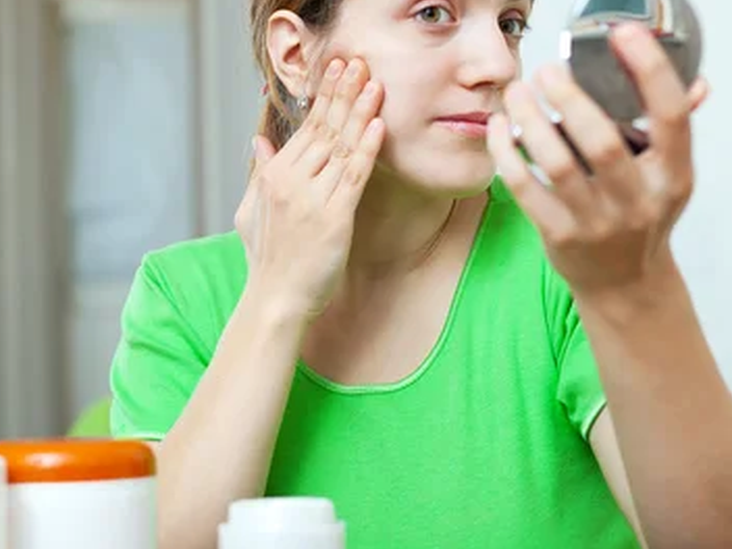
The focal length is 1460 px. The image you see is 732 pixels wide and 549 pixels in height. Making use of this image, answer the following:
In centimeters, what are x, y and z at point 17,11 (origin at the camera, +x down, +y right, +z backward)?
(-72, -95, -394)

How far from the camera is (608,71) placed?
640mm

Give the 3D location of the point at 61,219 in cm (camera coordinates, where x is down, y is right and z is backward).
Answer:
(-16, -86, -410)

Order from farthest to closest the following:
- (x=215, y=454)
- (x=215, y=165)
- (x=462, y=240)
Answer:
(x=215, y=165)
(x=462, y=240)
(x=215, y=454)

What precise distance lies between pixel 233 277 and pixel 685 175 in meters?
0.56

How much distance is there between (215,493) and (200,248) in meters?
0.31

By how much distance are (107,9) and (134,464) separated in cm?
375

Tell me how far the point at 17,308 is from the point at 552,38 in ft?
6.99

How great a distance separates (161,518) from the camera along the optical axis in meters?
0.93

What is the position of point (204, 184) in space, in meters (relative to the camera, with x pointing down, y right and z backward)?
(-0.19, -0.34, -3.08)

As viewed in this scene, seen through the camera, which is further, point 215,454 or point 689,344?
point 215,454

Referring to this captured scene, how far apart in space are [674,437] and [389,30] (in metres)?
0.43

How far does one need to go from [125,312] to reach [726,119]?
3.22ft

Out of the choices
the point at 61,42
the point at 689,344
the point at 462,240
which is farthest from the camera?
the point at 61,42

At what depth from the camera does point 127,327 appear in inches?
45.1

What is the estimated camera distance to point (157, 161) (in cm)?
415

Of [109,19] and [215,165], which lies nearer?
[215,165]

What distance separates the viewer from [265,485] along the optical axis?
3.39 feet

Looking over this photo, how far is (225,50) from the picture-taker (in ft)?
9.91

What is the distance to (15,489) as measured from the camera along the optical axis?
642 mm

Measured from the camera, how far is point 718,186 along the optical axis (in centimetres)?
189

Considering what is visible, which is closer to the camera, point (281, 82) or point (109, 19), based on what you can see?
point (281, 82)

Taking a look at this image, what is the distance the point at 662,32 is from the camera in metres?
0.62
